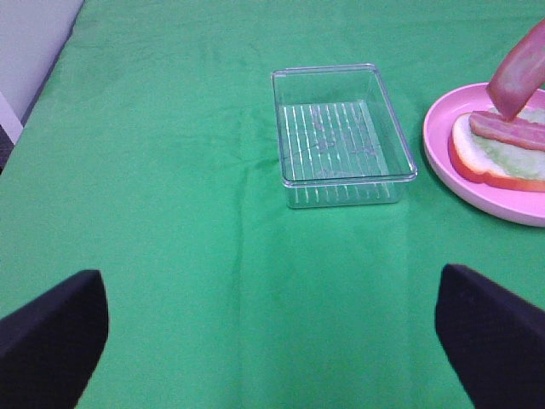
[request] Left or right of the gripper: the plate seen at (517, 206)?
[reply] right
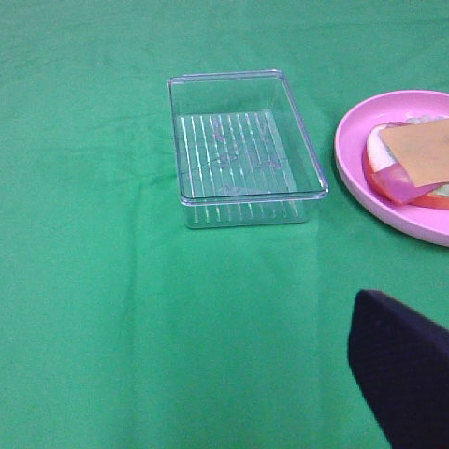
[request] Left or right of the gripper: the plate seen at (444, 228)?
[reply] right
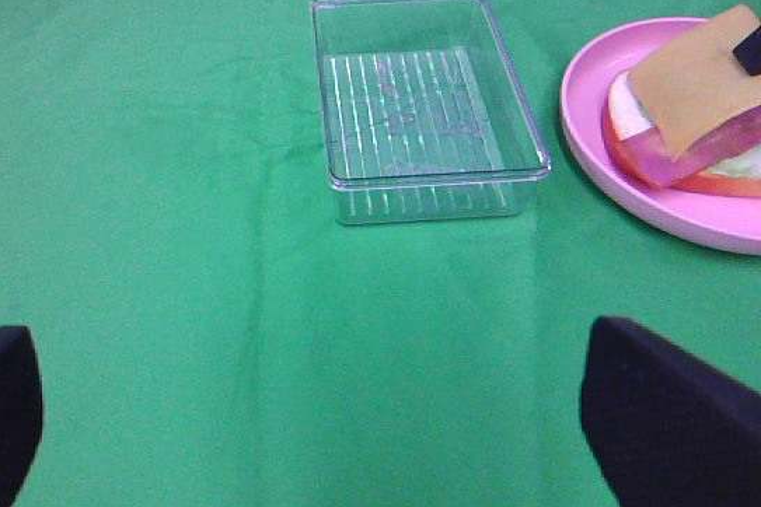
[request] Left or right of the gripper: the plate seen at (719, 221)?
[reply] right
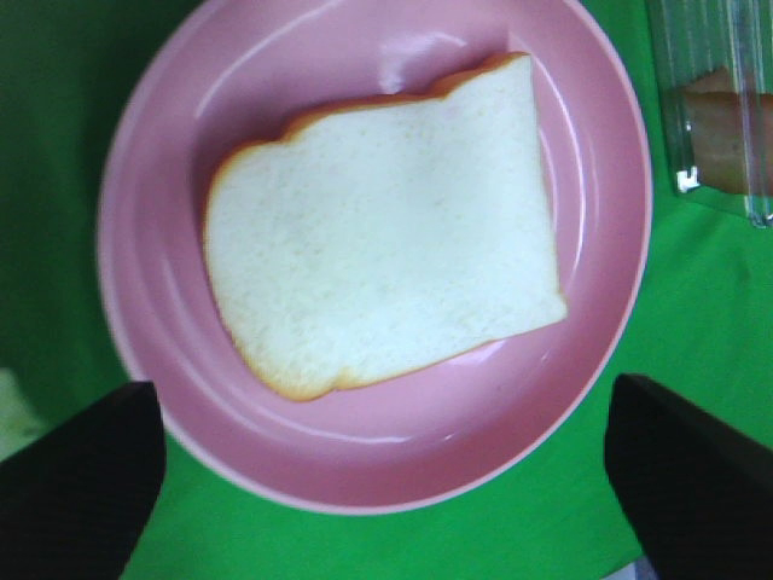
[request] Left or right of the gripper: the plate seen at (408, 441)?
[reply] right
